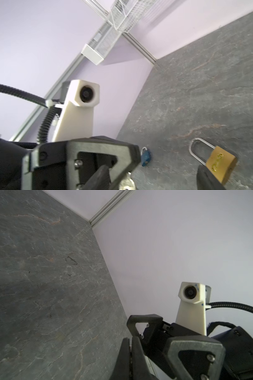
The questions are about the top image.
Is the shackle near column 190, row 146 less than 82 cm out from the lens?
yes

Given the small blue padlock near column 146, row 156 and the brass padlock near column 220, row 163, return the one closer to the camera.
the brass padlock

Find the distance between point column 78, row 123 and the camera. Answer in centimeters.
19.6 cm

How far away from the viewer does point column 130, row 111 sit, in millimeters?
839 mm

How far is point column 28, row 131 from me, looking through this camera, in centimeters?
72.6 cm

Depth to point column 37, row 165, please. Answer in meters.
0.147 m

